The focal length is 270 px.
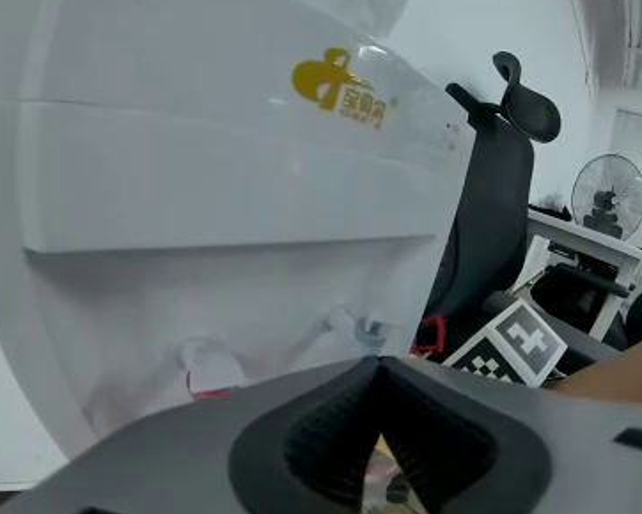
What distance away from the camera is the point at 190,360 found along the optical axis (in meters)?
0.145

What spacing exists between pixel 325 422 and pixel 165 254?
0.341 ft

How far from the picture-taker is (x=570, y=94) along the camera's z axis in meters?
1.065

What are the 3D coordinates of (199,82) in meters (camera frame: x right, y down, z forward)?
(-0.041, -0.054, 0.074)

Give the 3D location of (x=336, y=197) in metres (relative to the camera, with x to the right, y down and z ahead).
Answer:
(0.007, -0.028, 0.123)

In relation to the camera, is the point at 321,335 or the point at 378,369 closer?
the point at 378,369

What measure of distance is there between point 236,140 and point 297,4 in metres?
0.056

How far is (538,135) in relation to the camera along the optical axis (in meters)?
0.512

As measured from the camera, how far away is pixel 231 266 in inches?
5.94

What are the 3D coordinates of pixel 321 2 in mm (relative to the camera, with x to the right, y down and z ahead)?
(-7, -158, 127)

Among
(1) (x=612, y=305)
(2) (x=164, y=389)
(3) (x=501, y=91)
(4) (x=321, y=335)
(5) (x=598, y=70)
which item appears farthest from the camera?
(5) (x=598, y=70)

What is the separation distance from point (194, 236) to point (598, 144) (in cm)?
404.7

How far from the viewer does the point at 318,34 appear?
0.084 meters

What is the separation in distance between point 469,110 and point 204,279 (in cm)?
59.3

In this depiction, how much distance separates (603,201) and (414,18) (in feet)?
9.025

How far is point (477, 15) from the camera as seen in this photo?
44.1 centimetres

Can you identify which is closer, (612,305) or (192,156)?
(192,156)

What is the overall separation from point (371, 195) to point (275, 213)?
0.174ft

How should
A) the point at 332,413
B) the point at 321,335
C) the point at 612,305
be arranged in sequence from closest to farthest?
the point at 332,413, the point at 321,335, the point at 612,305

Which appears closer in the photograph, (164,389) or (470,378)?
(470,378)

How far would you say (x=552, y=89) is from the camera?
0.867 metres

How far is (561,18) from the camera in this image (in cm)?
70.0

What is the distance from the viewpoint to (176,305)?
5.52 inches
